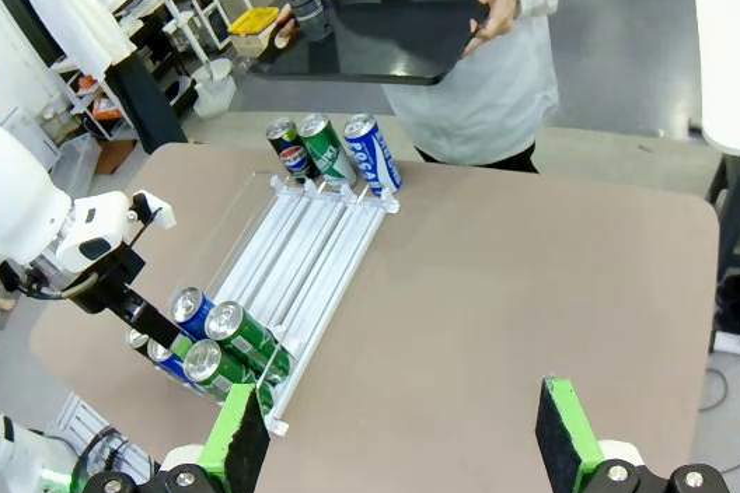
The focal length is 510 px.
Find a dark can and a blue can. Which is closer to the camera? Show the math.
Dark can: at (282, 135), depth: about 78.1 cm
Blue can: at (189, 310), depth: about 56.8 cm
Comparison: 56.8 < 78.1
Closer to the camera: blue can
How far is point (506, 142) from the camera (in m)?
1.005
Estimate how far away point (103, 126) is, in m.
3.122
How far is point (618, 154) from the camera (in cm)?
191.3
